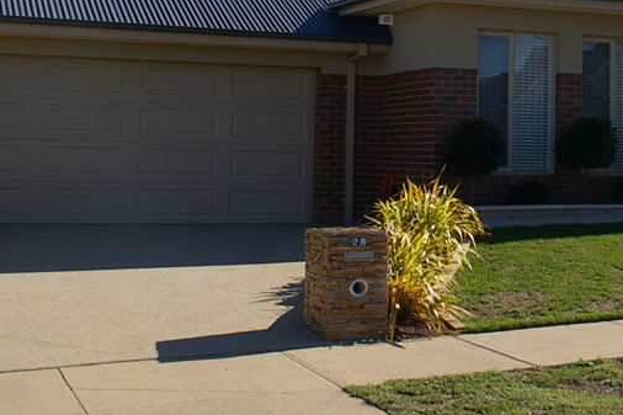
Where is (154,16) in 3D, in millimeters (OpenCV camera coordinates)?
(-2277, -2769, 14032)

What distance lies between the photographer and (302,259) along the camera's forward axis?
11698 millimetres

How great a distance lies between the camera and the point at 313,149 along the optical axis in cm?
1539

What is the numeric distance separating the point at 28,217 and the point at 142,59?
285cm

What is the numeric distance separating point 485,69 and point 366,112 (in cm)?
204

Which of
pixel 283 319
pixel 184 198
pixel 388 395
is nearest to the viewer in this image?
pixel 388 395

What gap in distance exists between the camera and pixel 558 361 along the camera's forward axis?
7.54 meters

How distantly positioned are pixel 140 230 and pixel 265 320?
5.47m

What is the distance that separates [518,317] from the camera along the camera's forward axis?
8.93 metres

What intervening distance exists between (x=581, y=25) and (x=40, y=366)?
1066 centimetres

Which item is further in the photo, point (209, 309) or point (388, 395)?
point (209, 309)

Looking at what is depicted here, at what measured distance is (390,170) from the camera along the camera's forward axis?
15.1 metres

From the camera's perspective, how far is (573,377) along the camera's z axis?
23.2ft

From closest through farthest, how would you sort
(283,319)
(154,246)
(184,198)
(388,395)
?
(388,395)
(283,319)
(154,246)
(184,198)

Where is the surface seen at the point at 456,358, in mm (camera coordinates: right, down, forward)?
(1123, 1179, 7611)

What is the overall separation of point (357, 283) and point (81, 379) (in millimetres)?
2578

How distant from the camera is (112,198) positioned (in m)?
14.3

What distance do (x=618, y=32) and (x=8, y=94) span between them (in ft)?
30.2

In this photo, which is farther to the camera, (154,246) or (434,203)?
(154,246)

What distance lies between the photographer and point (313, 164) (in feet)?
50.5

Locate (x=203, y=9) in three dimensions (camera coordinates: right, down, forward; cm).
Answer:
(-163, -300, 1466)

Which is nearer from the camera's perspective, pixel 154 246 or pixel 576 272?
pixel 576 272

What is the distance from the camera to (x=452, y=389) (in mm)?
6696
